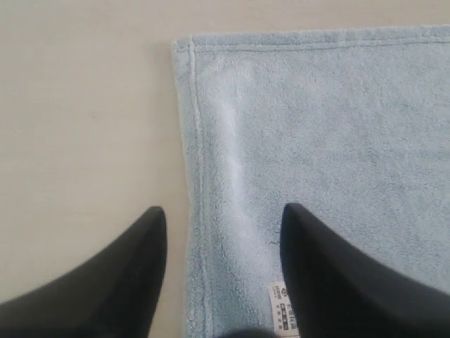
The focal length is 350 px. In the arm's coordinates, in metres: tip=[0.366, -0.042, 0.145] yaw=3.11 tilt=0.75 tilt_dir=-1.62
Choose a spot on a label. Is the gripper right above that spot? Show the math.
Label: at (285, 322)
Going straight down, the gripper lands at: (223, 275)
Offset right in the picture ≈ 0.044 m
Offset up in the picture ≈ -0.032 m
Picture right, in the arm's axes = (cos(yaw), sin(yaw)) = (cos(3.11), sin(3.11)) = (-1.000, 0.032)
Picture up, in the arm's axes = (-sin(yaw), cos(yaw)) = (-0.032, -1.000)
Move = offset right · picture right + offset up · picture up = 0.044 · (-1.000, 0.032) + (-0.032) · (-0.032, -1.000) = (-0.043, 0.033) m
Goal = tip + move = (0.366, -0.042) + (-0.043, 0.033) = (0.323, -0.009) m
Length of the move = √((-0.043)² + 0.033²) = 0.054 m
Lined up (within 0.02 m)? 0.054 ≥ 0.02, so no
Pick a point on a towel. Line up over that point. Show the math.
Towel: at (328, 121)
Going straight down, the gripper lands at: (223, 275)
Offset right in the picture ≈ 0.100 m
Offset up in the picture ≈ 0.138 m
Picture right, in the arm's axes = (cos(yaw), sin(yaw)) = (cos(3.11), sin(3.11)) = (-1.000, 0.032)
Picture up, in the arm's axes = (-sin(yaw), cos(yaw)) = (-0.032, -1.000)
Move = offset right · picture right + offset up · picture up = 0.100 · (-1.000, 0.032) + 0.138 · (-0.032, -1.000) = (-0.104, -0.135) m
Goal = tip + move = (0.366, -0.042) + (-0.104, -0.135) = (0.262, -0.177) m
Length of the move = √((-0.104)² + (-0.135)²) = 0.170 m
Lined up to begin with (within 0.02 m)? 0.170 ≥ 0.02, so no
